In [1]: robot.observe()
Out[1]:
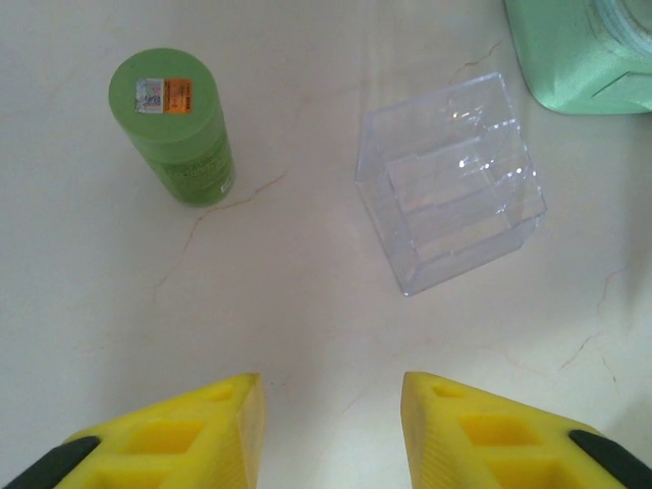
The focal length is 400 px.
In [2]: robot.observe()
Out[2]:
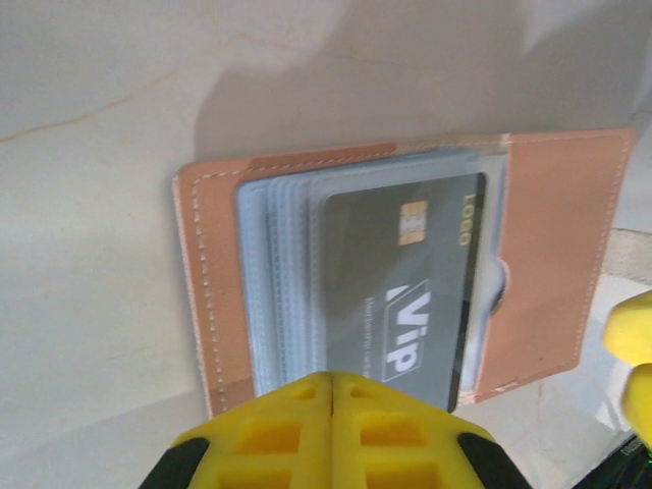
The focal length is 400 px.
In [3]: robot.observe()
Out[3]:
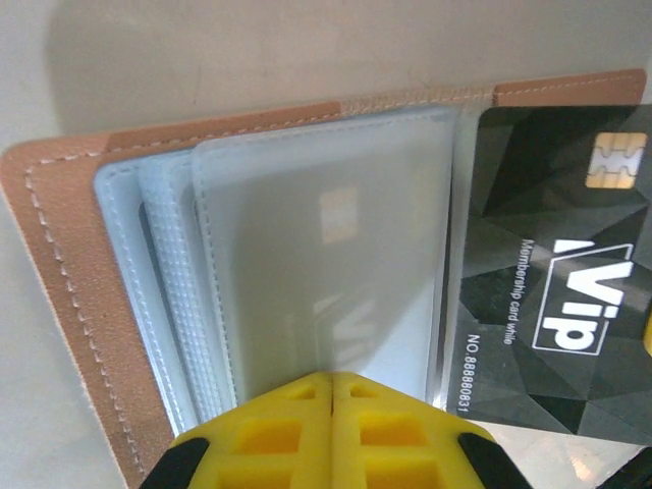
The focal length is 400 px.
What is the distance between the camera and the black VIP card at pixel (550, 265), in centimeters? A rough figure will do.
9
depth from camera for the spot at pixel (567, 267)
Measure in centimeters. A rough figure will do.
9
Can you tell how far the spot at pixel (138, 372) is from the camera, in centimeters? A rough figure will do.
7
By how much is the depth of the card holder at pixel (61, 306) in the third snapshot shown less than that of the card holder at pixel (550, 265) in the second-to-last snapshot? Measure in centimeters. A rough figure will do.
9
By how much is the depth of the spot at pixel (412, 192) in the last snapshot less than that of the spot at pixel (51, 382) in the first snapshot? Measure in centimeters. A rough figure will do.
17
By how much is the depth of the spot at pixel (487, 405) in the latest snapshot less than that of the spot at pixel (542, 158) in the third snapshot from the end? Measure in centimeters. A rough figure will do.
22
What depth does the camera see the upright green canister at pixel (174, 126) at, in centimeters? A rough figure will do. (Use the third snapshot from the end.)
18
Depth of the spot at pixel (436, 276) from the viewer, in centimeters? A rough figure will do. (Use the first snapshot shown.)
29
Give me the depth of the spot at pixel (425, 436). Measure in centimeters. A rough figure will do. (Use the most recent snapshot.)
6
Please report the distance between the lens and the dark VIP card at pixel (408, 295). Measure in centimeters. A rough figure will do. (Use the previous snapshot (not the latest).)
11
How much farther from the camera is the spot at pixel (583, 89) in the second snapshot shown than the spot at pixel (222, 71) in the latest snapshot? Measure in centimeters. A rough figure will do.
8
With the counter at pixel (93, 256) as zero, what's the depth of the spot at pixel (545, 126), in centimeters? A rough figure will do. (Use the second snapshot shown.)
7
